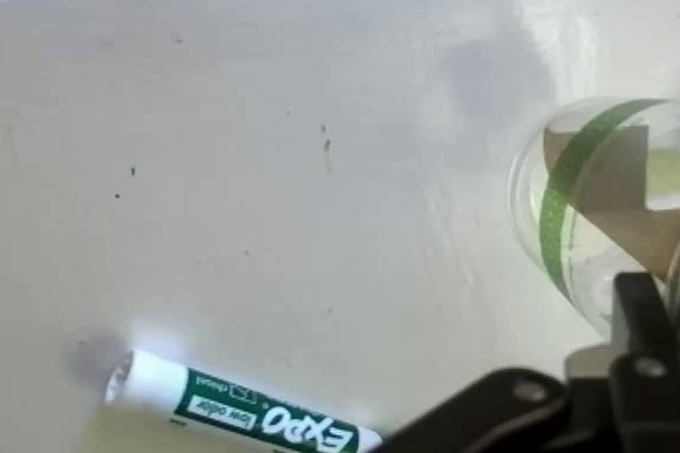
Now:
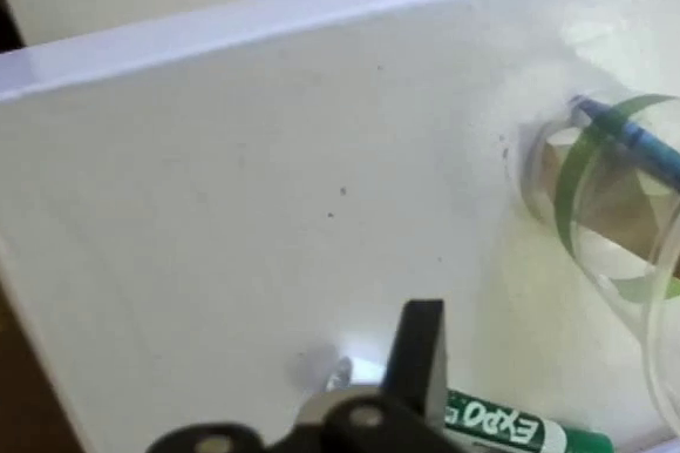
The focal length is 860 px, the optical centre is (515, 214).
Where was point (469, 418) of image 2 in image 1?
[269, 425]
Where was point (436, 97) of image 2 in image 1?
[249, 80]
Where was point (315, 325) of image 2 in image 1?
[101, 314]
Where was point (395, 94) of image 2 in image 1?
[200, 72]
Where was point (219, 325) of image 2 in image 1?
out of view
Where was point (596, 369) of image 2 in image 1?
[428, 380]
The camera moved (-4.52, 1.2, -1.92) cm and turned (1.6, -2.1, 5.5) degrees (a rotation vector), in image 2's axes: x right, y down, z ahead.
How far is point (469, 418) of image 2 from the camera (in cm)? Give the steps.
In image 1: (269, 425)
Lens distortion: small
With the camera's turn undone = (269, 425) rotated by (-1.6, 2.1, -5.5) degrees = (323, 470)
Shift in x = 323 - 469 = -146 px
Pixels from centre = 323 - 515 = -192 px
Depth = (focal length × move right - pixels from centre × move ahead) / shift = (860 × (-4.52) - (-192) × (-1.92)) / (-146) = (-3887.2 - 368.64) / (-146) = -4255.84 / (-146) = 29.1 cm
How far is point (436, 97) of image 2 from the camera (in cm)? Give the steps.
In image 1: (249, 80)
Lens distortion: small
With the camera's turn undone = (249, 80) rotated by (-1.6, 2.1, -5.5) degrees = (274, 130)
Shift in x = 274 - 436 = -162 px
Pixels from centre = 274 - 515 = -241 px
Depth = (focal length × move right - pixels from centre × move ahead) / shift = (860 × (-4.52) - (-241) × (-1.92)) / (-162) = (-3887.2 - 462.72) / (-162) = -4349.92 / (-162) = 26.9 cm
